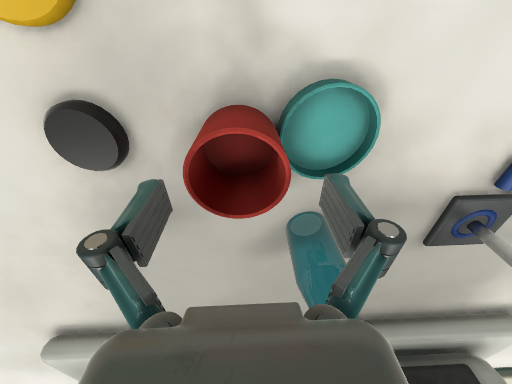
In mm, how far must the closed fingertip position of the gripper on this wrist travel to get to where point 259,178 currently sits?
80

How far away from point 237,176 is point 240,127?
94 mm

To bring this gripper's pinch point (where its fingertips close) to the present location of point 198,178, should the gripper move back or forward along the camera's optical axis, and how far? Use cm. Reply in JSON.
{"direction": "forward", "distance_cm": 4.4}

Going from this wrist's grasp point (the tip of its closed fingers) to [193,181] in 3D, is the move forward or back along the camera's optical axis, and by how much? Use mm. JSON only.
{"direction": "forward", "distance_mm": 33}

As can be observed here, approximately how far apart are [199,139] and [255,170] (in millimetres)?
93

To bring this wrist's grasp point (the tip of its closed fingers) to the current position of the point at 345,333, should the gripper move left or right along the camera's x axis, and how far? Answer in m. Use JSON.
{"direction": "right", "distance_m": 0.027}

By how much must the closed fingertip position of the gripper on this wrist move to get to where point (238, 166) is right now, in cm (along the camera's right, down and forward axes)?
(-1.1, -2.6, 8.5)

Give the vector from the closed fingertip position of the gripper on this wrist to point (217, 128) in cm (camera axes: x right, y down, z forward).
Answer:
(-1.9, -4.1, 0.4)

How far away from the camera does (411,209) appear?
0.28 meters

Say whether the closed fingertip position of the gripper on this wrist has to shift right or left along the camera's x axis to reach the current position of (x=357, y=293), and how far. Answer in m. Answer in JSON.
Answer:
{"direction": "right", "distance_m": 0.043}

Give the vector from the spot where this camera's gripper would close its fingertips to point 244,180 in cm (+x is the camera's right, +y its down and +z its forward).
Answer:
(-0.5, -1.2, 8.5)

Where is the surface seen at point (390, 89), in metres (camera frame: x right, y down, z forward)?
(0.118, -0.090, 0.188)

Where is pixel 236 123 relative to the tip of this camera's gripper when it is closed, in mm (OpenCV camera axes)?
(-6, -45, 7)

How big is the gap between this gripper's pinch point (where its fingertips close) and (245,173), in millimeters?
92

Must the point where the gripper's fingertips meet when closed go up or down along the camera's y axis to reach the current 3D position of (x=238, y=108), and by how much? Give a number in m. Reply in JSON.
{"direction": "up", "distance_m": 0.068}

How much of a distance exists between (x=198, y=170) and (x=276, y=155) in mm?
71

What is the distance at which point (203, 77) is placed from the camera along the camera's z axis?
17.7 cm

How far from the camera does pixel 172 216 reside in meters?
0.27

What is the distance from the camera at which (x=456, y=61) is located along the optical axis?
17.7 cm

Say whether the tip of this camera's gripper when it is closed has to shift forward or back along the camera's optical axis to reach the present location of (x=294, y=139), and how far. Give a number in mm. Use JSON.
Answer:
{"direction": "forward", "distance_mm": 72}
